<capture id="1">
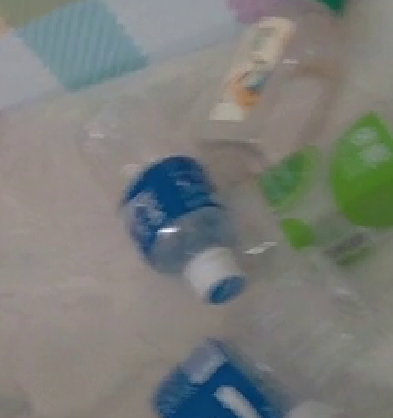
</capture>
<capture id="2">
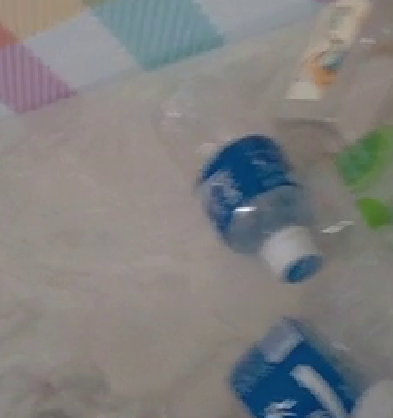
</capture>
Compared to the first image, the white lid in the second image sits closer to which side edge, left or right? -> right
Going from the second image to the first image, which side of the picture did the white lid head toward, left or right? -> left
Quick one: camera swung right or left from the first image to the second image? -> left
